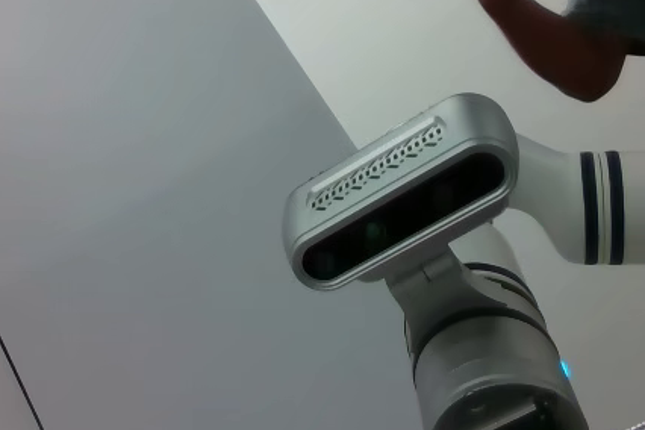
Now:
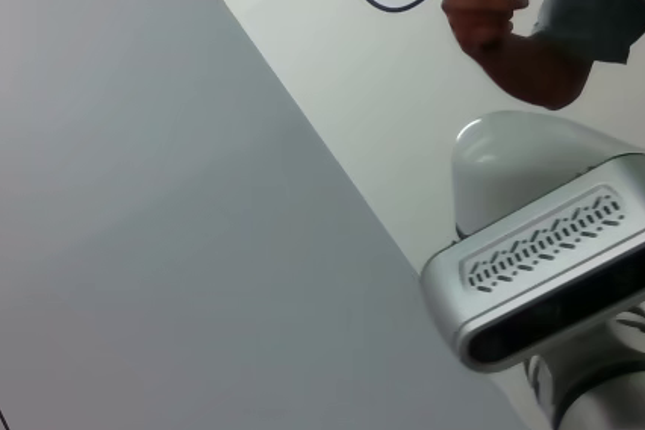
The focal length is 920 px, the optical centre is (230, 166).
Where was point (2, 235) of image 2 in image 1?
[26, 213]
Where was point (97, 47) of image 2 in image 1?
[121, 30]
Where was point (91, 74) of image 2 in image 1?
[115, 56]
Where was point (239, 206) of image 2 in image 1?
[259, 188]
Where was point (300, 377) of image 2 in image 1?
[316, 357]
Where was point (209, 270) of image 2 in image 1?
[228, 251]
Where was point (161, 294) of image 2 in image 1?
[181, 273]
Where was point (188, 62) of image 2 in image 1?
[211, 45]
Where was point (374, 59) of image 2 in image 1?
[399, 44]
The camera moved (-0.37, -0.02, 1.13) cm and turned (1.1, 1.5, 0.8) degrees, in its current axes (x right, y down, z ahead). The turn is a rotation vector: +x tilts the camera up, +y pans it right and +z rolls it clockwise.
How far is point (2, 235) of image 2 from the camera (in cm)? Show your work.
Same point in image 1: (26, 213)
Lens distortion: small
Corrected for the turn = (26, 213) rotated by (-1.1, -1.5, -0.8) degrees = (1, 234)
Shift in x = 1 − 2 = -1 px, too small to triangulate
Estimated depth ≈ 91.4 cm
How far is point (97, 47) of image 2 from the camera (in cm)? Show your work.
Same point in image 1: (121, 30)
Lens distortion: small
Corrected for the turn = (121, 30) rotated by (-1.1, -1.5, -0.8) degrees = (95, 49)
Shift in x = 95 − 97 = -2 px, too small to triangulate
Estimated depth ≈ 95.4 cm
